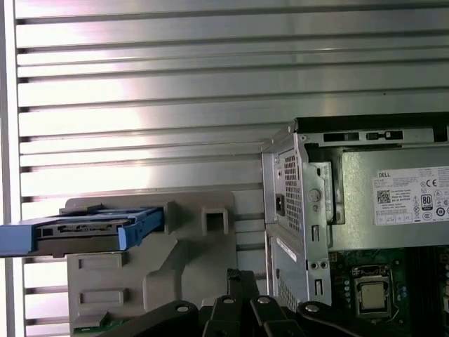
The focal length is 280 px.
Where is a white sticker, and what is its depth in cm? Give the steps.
Position in the image: (410, 196)
Edge pixels: (410, 169), (413, 222)
Size in pixels = √((413 - 410)² + (222 - 169)²) = 53 px
Physical size ≈ 4.1 cm
Depth = focal length · physical size / size in pixels = 280 · 4.1 / 53 = 21.7 cm
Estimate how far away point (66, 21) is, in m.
0.37
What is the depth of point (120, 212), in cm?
32.5
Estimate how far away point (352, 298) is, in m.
0.34
